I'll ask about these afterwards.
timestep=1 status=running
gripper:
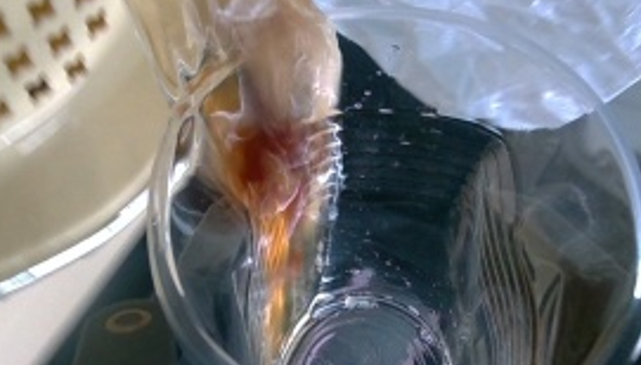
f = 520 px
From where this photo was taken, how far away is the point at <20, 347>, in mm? 399 mm
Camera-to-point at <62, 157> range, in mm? 310 mm
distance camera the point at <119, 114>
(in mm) 338 mm
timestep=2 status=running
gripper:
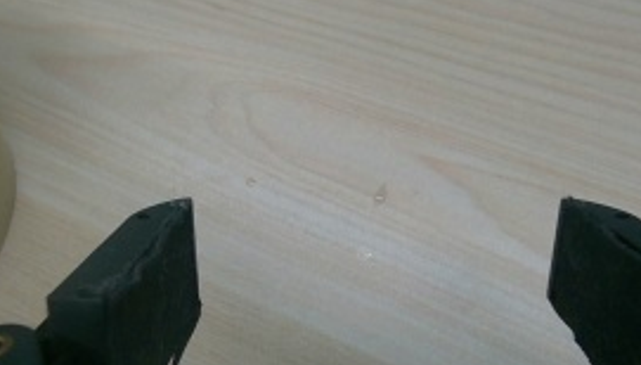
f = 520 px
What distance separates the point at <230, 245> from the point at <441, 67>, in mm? 108 mm
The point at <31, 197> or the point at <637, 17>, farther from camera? The point at <637, 17>
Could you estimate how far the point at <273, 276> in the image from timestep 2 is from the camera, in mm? 154 mm
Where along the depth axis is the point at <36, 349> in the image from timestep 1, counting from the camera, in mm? 429 mm
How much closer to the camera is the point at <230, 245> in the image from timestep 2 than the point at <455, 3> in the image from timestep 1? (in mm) 43 mm
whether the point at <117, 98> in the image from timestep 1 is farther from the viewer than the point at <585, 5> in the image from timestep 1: Yes
